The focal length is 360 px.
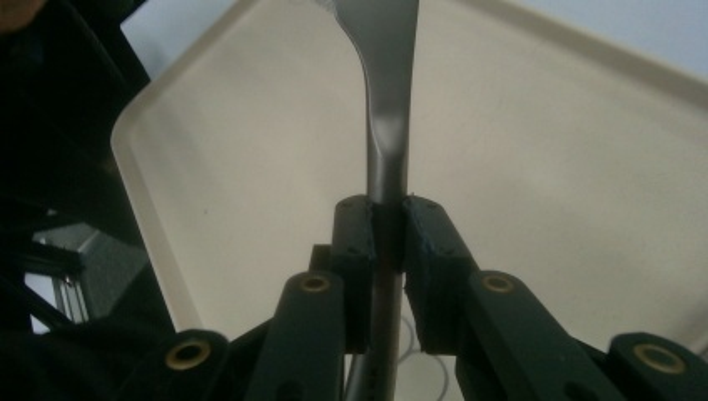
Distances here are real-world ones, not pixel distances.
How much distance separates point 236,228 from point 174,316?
6.4 cm

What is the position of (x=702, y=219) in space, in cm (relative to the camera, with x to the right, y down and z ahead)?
(13.6, 0.8, 14.0)

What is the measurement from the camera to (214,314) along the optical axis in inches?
8.60

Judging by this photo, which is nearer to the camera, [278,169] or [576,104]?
[576,104]

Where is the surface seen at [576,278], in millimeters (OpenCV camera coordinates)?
(93, 33, 151)

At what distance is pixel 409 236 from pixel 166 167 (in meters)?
0.26

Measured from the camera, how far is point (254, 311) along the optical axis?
0.21 m

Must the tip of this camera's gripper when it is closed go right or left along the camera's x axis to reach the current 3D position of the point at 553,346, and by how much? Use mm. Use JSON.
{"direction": "right", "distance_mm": 20}

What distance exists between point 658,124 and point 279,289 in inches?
7.96

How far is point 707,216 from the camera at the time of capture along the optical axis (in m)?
0.14

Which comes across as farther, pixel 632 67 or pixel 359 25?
pixel 632 67

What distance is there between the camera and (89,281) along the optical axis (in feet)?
4.84

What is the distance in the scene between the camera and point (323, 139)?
234mm

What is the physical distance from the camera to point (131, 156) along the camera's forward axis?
0.31 metres

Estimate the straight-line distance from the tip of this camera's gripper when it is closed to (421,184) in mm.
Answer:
89

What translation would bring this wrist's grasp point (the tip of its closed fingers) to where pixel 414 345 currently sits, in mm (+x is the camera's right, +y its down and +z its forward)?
(19, 60, 54)

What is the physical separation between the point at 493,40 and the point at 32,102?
40.6cm

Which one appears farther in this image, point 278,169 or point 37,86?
point 37,86

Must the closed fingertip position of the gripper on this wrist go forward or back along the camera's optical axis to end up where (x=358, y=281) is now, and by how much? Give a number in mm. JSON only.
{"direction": "back", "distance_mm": 42}

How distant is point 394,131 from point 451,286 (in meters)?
0.04

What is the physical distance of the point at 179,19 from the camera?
37.2 centimetres

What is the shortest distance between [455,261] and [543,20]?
181 mm

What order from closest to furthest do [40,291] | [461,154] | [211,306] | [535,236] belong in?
[535,236] < [461,154] < [211,306] < [40,291]

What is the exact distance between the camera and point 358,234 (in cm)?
7.6

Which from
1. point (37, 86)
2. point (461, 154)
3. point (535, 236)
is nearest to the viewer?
point (535, 236)

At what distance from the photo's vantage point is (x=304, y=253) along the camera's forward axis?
21.0cm

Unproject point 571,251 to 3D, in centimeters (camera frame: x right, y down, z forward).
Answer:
(9.4, 2.2, 15.5)
